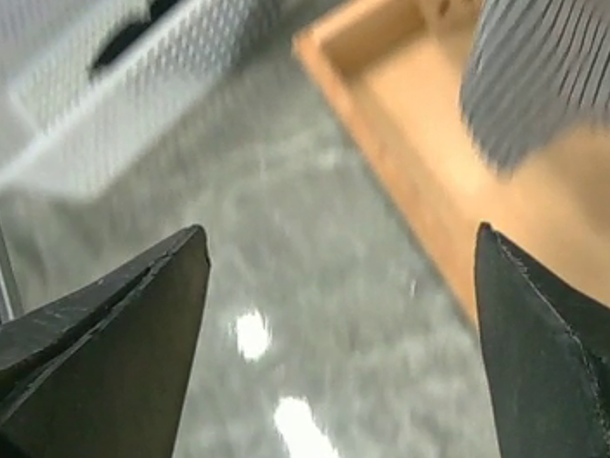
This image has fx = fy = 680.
1. Does the gap between the lens and pixel (168, 429) exceed 6 centimeters? Return a boolean.
true
2. Depth estimate for pixel (590, 389), please. Answer in cm. Answer in a sentence.
From the lens, pixel (590, 389) is about 7.1 centimeters away.
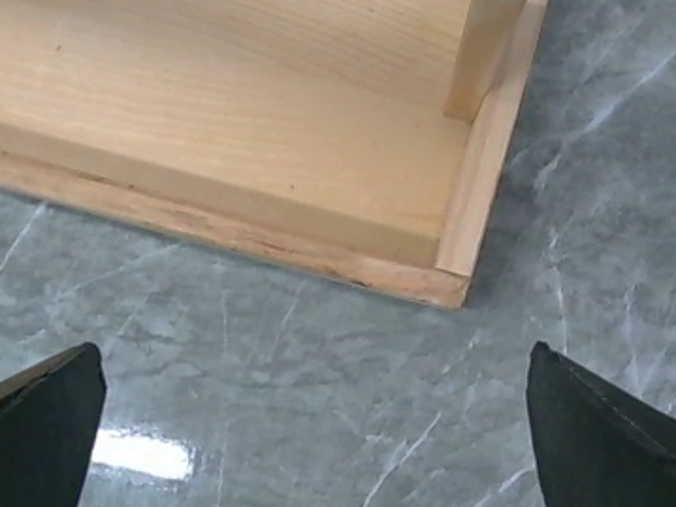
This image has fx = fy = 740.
3. Does the gap between the lens and pixel (443, 428) exceed 20 centimeters? Return a boolean.
true
4. Depth estimate for pixel (138, 89), please. Answer in cm. Answer in a sentence.
From the lens, pixel (138, 89) is about 39.0 centimeters away.
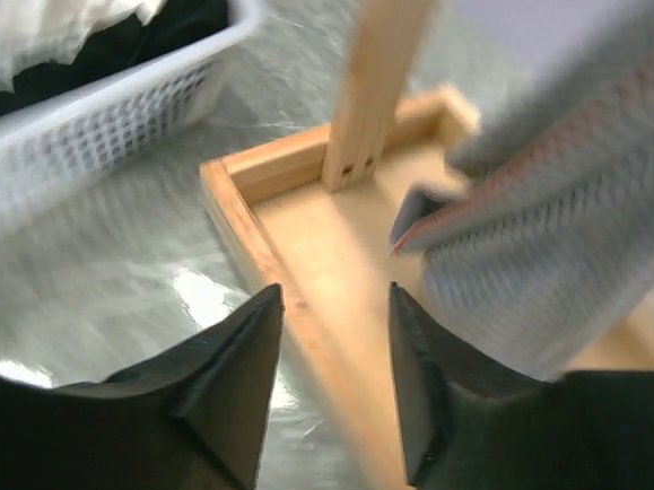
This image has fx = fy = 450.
5. Does the gap between the lens and pixel (19, 272) exceed 16 centimeters? Return a boolean.
true
6. Depth estimate for pixel (410, 95), please. Answer in cm. Answer in a sentence.
From the lens, pixel (410, 95) is about 46.1 centimeters away.
